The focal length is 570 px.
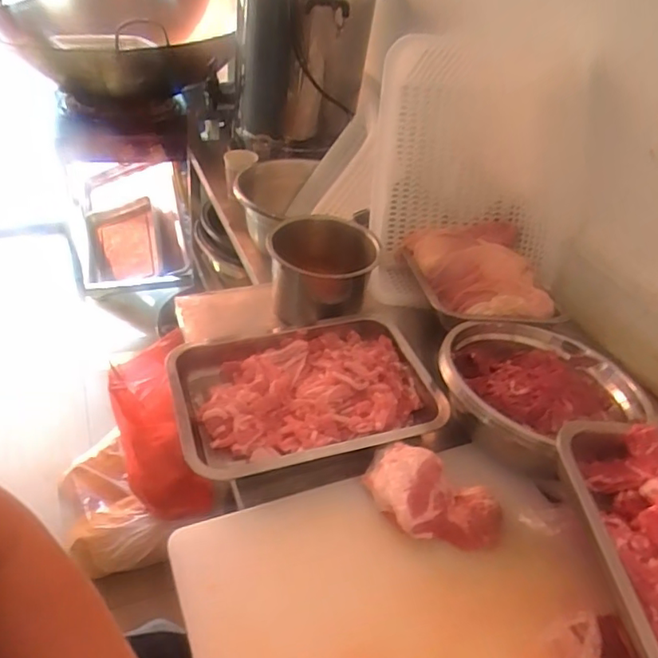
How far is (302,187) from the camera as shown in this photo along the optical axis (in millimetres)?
1224

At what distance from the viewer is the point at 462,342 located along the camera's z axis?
746mm

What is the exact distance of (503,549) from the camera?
1.872 feet

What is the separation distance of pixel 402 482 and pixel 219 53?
1.254 meters

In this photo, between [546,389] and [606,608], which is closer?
[606,608]

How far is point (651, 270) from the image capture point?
0.835m

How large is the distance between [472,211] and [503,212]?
0.051 meters

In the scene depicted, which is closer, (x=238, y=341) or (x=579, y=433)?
(x=579, y=433)

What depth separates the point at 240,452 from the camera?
2.071 feet

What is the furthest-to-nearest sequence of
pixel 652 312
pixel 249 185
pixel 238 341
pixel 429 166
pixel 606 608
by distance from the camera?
pixel 249 185, pixel 429 166, pixel 652 312, pixel 238 341, pixel 606 608

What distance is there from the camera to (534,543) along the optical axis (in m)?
0.578

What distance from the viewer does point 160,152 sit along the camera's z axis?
1.571 meters

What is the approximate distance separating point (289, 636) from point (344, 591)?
0.200 feet

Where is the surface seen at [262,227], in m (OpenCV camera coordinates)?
(-0.125, -0.191, 1.058)

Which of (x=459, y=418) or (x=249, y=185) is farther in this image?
(x=249, y=185)

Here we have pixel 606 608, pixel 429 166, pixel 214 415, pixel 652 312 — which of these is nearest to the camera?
pixel 606 608

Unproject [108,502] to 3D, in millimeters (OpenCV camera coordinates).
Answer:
(-487, 382, 1230)

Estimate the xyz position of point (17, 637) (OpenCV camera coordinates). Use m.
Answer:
(-0.176, 0.175, 0.313)

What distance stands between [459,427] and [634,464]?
0.185m

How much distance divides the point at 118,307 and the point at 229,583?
1.569 meters

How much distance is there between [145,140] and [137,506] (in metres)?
0.996

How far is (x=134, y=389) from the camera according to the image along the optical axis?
1254 mm

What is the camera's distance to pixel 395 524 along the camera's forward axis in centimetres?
56.9
